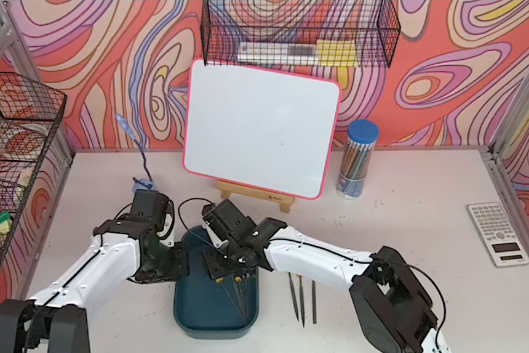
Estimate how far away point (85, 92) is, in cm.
112.0
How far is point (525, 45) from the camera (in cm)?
103.4
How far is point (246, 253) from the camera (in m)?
0.744
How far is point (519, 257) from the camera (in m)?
1.003
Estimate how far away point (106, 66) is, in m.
1.067
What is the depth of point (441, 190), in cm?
114.1
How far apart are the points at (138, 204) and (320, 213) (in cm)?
49.4
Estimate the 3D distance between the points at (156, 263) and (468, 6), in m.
0.839
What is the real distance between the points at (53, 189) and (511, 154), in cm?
123.2
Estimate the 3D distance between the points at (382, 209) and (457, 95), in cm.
35.0
